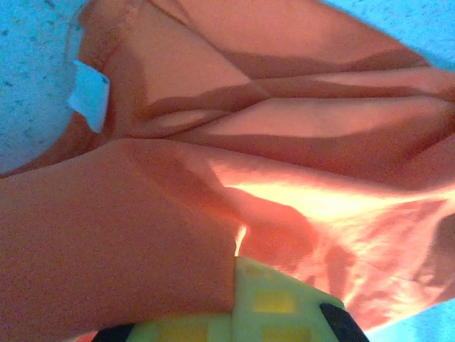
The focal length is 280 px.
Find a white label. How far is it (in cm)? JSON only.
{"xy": [89, 95], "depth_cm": 12.0}
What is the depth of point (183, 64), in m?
0.14
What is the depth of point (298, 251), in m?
0.19
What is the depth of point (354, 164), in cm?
18.7
